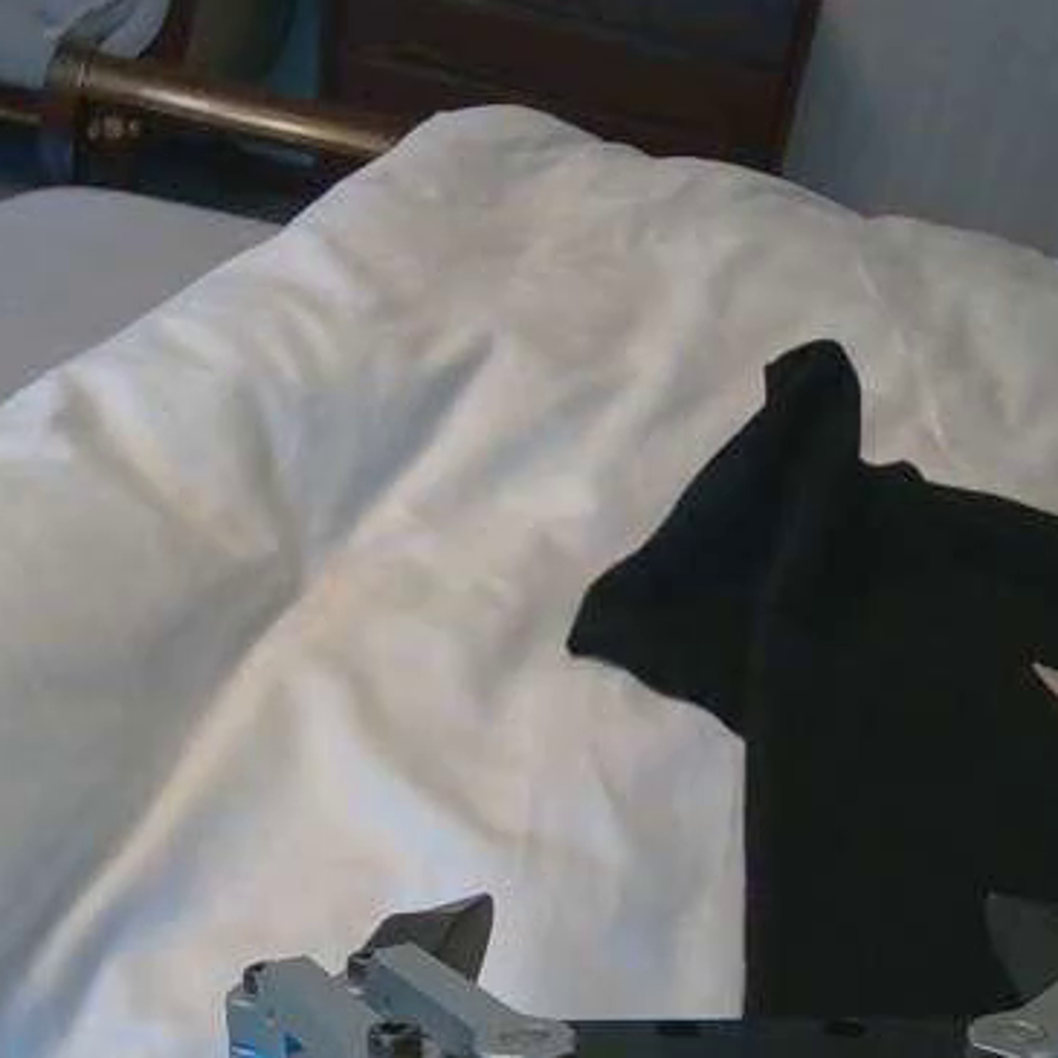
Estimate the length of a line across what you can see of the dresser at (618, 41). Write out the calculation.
True size ≈ 112.3 cm
Edge pixels: (326, 4), (803, 65)
Apparent size = √((803 - 326)² + (65 - 4)²) = 481 px
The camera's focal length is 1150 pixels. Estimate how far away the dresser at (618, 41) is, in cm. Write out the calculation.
Distance = focal length × true size / apparent size = 1150 × 112.3 / 481 = 268.5 cm
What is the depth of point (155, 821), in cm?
32.8
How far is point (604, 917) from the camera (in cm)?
32.4
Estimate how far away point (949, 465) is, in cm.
69.1
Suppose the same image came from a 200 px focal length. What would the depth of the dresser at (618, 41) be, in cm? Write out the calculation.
Distance = focal length × true size / apparent size = 200 × 112.3 / 481 = 46.7 cm
